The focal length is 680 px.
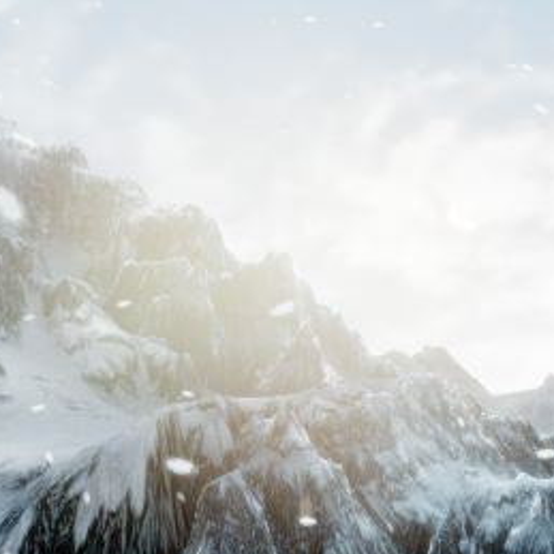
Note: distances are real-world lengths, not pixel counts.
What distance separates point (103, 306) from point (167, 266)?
115 inches

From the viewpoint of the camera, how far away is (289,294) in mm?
29527

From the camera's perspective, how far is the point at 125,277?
96.9ft

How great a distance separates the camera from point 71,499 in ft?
30.2

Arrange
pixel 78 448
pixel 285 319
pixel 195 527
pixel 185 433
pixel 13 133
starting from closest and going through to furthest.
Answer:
1. pixel 195 527
2. pixel 185 433
3. pixel 78 448
4. pixel 285 319
5. pixel 13 133

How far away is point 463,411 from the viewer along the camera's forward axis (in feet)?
34.5

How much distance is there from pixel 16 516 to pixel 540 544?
22.7ft

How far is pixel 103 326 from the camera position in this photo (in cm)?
2529

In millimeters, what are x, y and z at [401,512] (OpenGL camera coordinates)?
(1645, -2994, -8781)

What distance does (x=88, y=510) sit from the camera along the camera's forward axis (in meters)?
8.75

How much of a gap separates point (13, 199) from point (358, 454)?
94.5 feet

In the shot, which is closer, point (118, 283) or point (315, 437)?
point (315, 437)

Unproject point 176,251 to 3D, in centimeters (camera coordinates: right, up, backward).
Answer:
(-416, 120, -3171)

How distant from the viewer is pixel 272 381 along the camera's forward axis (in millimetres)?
24284

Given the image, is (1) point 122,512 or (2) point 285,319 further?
(2) point 285,319

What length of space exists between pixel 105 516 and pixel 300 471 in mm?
2263

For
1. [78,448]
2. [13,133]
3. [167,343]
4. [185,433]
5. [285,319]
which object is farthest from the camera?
[13,133]

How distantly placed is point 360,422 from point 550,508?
3396mm

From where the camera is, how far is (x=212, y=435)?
31.4 ft

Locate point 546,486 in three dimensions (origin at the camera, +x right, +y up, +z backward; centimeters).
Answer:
(308, -238, -749)

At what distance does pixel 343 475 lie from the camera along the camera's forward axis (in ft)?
28.5

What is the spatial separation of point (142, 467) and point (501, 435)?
601 cm

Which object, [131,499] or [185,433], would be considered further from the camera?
[185,433]
